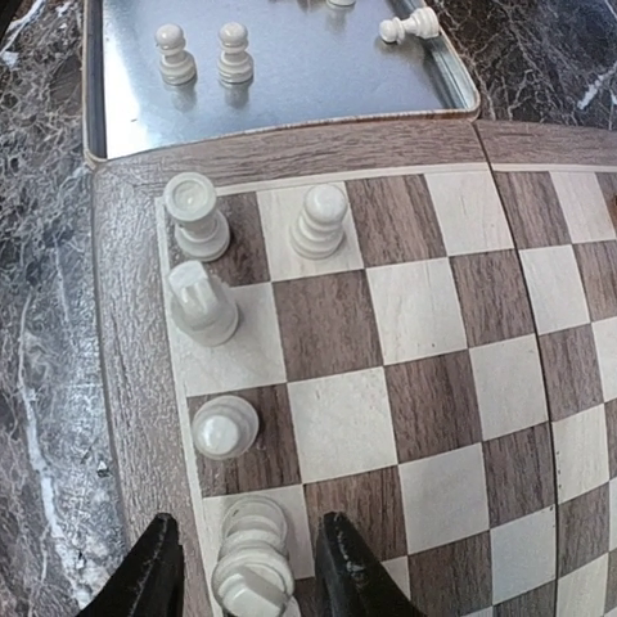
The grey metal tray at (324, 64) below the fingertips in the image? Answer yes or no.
no
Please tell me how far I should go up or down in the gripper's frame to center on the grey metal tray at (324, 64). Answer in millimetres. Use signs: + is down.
-111
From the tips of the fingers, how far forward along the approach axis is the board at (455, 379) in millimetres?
43
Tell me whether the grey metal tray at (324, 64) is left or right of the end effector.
right
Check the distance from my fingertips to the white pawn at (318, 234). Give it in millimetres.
80
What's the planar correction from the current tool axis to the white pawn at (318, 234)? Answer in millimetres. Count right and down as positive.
[19, -54]
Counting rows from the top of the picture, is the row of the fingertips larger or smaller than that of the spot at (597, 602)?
smaller
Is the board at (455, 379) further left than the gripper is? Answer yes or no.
no
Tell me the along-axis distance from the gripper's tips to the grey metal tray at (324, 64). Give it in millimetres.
144
